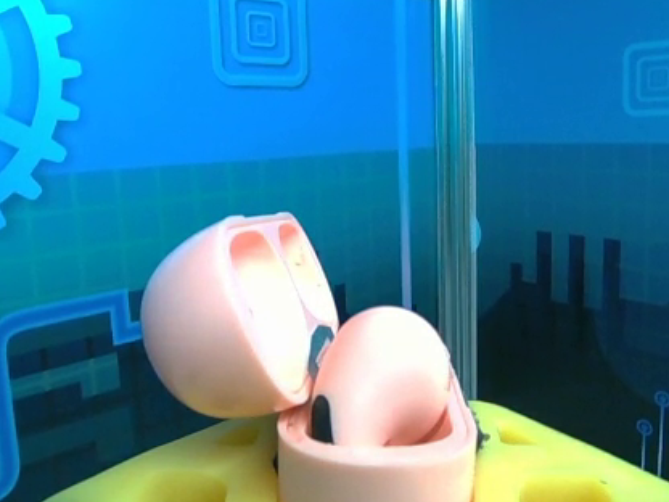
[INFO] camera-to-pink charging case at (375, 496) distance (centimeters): 5.7
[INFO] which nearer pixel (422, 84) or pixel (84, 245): pixel (84, 245)
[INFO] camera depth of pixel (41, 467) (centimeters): 54.7
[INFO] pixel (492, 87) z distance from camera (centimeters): 76.7
